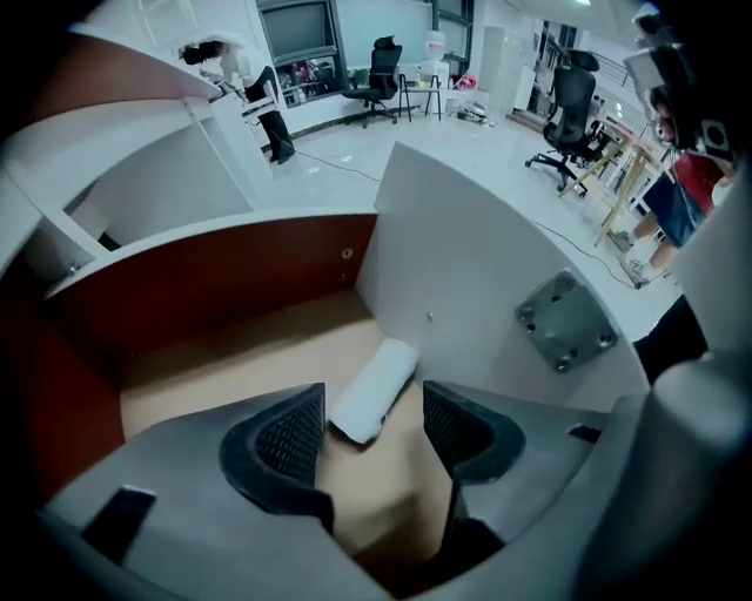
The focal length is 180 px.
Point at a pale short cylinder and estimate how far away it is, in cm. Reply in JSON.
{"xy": [376, 387], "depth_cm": 13.1}
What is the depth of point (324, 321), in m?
0.18
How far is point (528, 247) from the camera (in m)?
0.07
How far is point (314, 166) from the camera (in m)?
1.29
